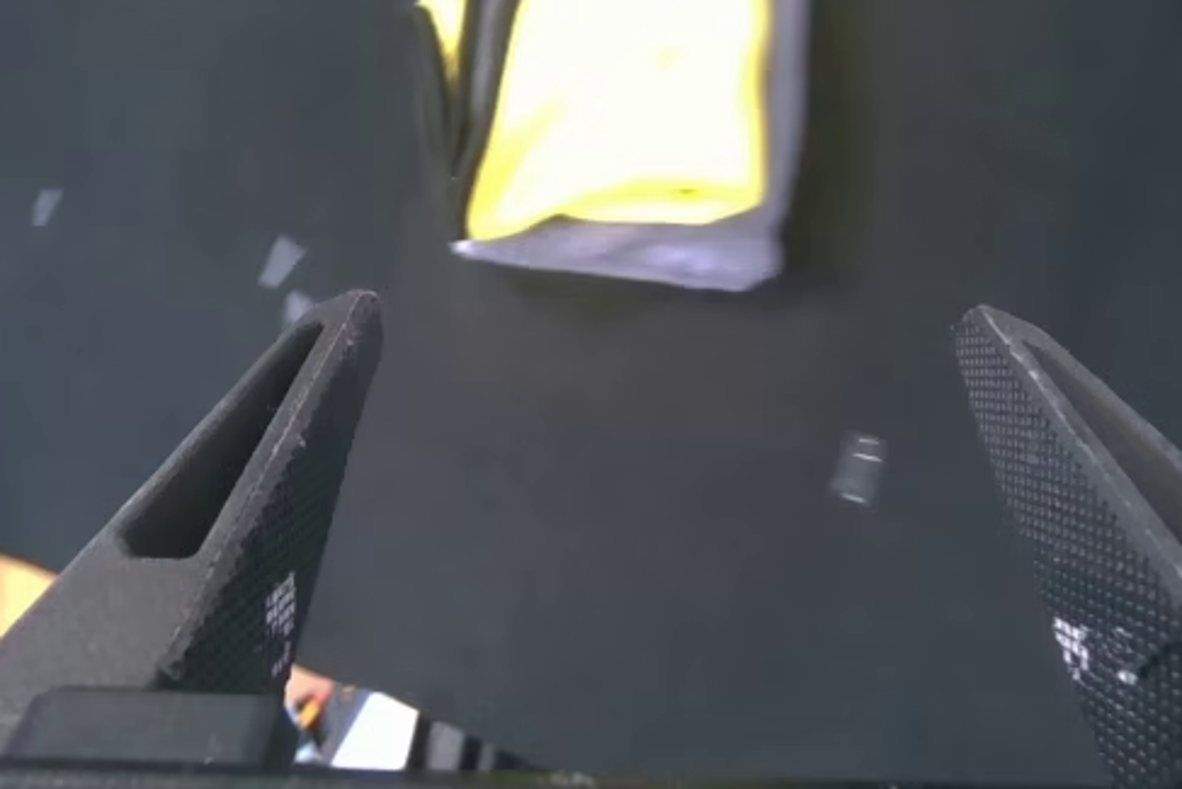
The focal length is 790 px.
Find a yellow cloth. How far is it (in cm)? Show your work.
Pixel: (624, 134)
Endpoints: (503, 77), (763, 77)
Apparent size = 763 - 503 = 260 px
Physical size: about 11.1 cm
Distance = focal length * physical size / apparent size = 790 * 11.1 / 260 = 33.7 cm
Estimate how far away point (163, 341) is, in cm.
48.7
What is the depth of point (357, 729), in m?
0.407
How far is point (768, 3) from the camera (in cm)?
33.8
